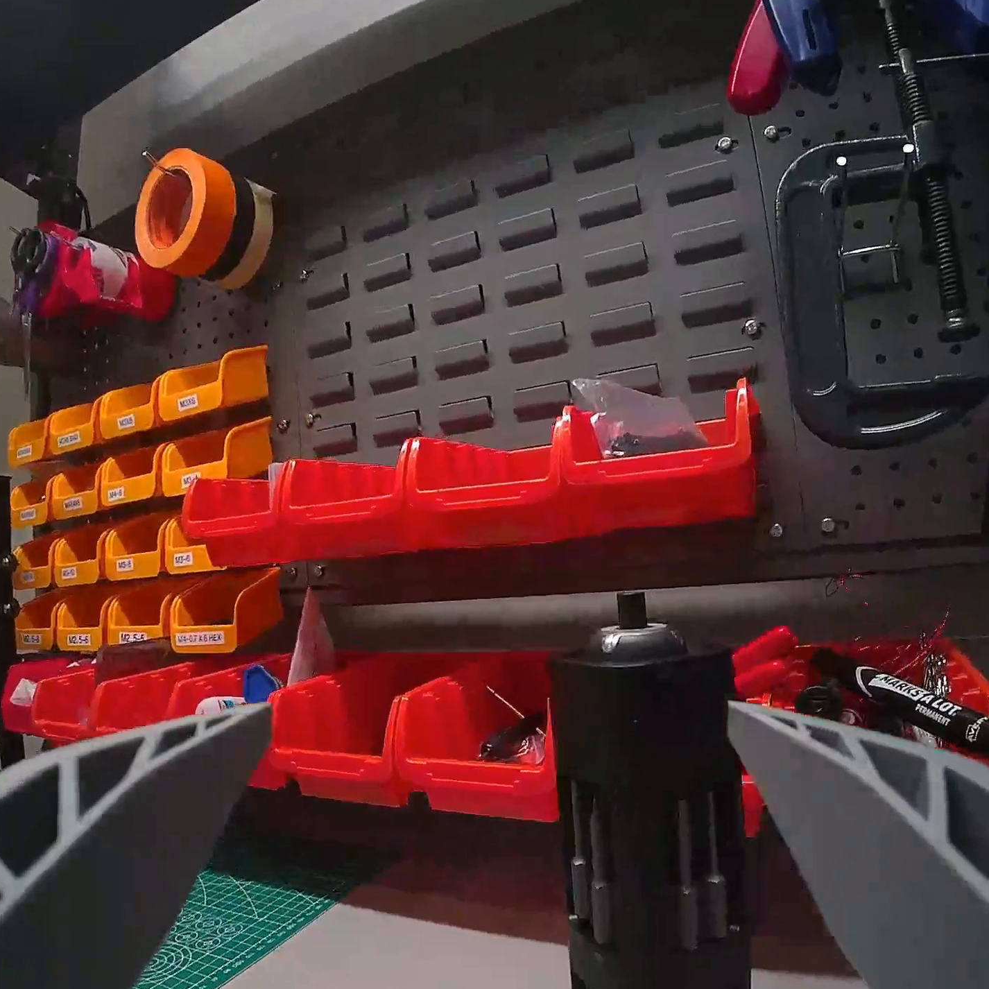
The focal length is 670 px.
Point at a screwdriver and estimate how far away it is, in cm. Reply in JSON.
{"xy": [659, 906], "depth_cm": 20.4}
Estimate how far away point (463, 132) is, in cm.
59.5
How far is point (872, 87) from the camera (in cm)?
44.8
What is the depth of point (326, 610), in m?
0.70
